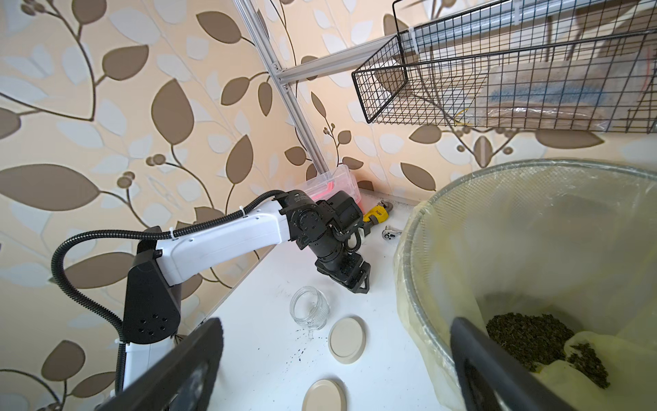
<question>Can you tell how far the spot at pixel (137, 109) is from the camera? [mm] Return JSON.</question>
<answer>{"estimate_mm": 583}</answer>
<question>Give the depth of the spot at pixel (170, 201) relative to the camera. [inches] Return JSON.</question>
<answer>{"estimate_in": 26.5}</answer>
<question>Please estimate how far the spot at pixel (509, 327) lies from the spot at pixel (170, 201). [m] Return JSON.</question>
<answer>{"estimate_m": 0.849}</answer>
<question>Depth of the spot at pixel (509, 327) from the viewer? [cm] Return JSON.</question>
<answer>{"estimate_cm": 38.8}</answer>
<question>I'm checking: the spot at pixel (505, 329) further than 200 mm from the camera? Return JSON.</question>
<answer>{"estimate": true}</answer>
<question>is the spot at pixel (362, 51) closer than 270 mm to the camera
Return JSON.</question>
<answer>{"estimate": false}</answer>
